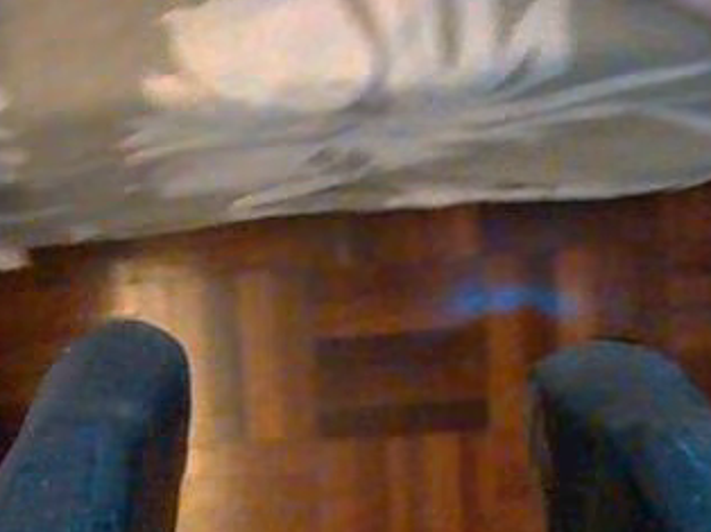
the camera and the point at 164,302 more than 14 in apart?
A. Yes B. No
A

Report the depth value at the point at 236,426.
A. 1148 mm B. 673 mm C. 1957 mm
B

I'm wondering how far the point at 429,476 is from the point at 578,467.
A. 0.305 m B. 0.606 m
B

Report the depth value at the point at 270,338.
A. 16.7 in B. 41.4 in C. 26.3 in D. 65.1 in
C

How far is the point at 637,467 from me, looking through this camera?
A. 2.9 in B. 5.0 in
A

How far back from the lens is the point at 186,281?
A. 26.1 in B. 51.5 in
A

